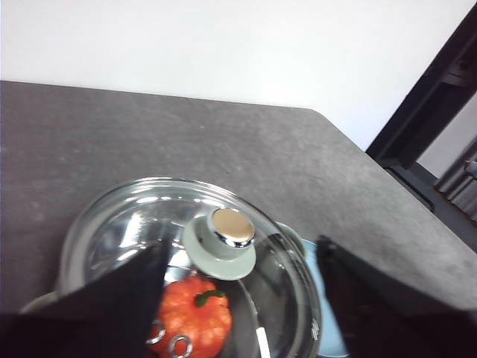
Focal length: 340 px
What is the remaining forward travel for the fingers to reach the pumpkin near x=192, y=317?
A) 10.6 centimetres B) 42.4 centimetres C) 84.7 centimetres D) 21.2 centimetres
A
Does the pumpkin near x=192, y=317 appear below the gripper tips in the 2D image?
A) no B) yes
B
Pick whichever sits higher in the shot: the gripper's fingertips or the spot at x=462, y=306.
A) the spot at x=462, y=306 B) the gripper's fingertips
B
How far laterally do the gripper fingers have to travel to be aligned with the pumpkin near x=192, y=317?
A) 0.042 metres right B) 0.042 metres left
B
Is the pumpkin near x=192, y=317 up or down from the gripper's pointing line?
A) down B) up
A
